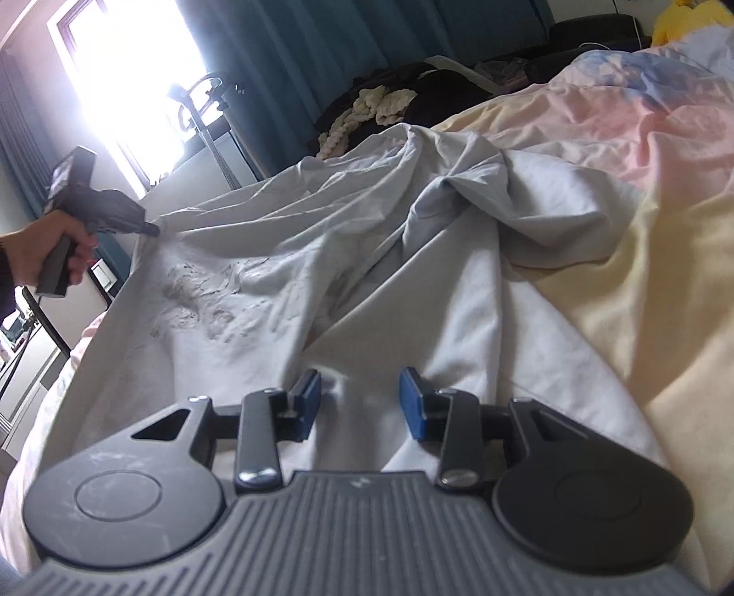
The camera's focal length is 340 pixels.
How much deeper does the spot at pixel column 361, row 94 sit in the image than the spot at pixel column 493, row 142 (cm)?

Depth difference is 78.0 cm.

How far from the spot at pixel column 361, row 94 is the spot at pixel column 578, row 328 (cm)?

Roughly 128.5 cm.

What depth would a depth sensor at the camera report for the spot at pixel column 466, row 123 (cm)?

42.5 cm, roughly.

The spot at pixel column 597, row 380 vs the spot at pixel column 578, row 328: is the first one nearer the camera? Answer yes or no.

yes

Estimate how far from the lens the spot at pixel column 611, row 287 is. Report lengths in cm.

It's about 13.0 cm away.

